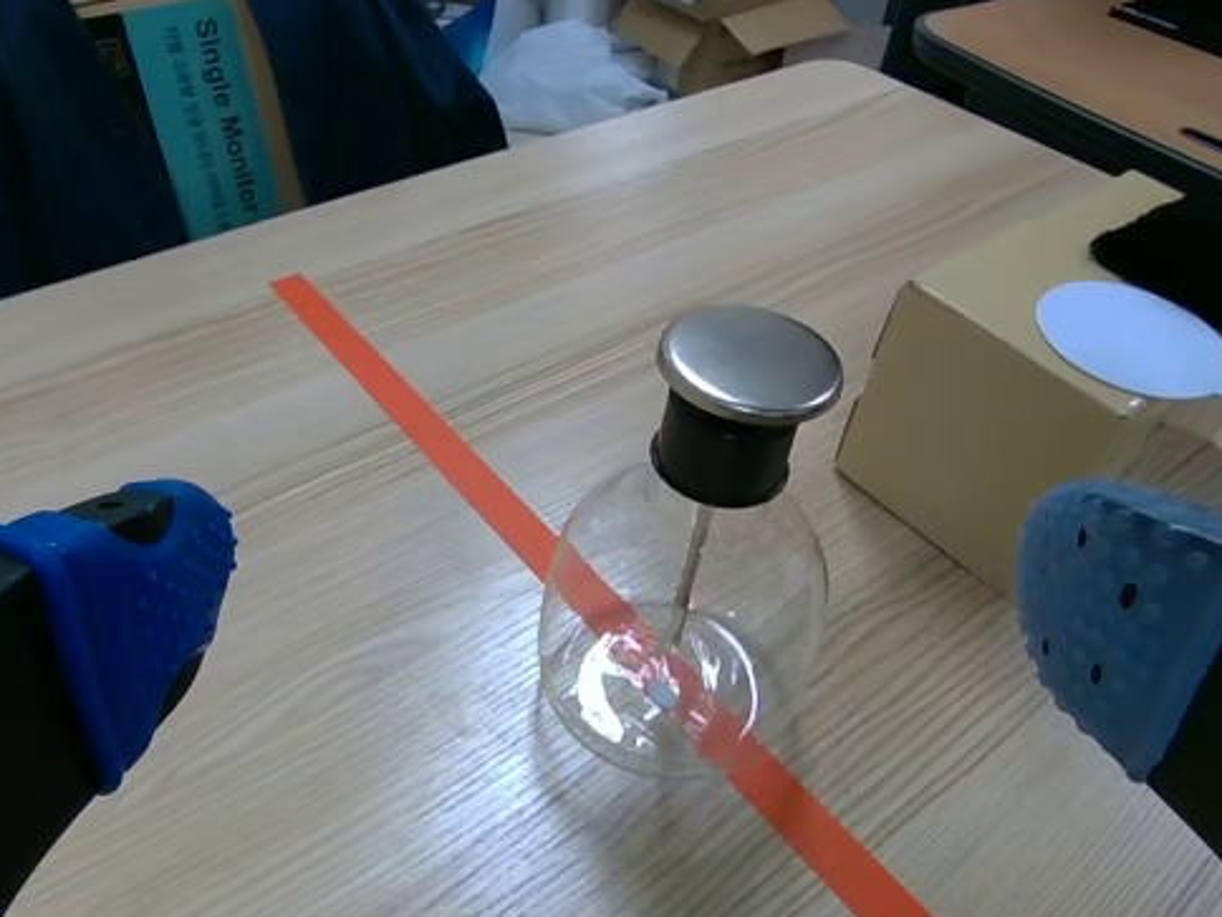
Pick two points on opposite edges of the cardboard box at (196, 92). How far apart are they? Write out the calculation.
Actual span ≈ 8.3 cm
Endpoints: (142, 120), (267, 58)
Span in pixels = √((267 - 142)² + (120 - 58)²) = 140 px
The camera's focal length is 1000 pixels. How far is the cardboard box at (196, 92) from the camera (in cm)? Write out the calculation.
Distance = focal length · actual span / span in pixels = 1000 · 8.3 / 140 = 59.3 cm
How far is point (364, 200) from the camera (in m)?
0.594
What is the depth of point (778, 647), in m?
0.307
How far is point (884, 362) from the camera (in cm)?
40.5
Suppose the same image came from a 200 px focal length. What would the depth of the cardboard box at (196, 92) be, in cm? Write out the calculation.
Distance = focal length · actual span / span in pixels = 200 · 8.3 / 140 = 11.9 cm
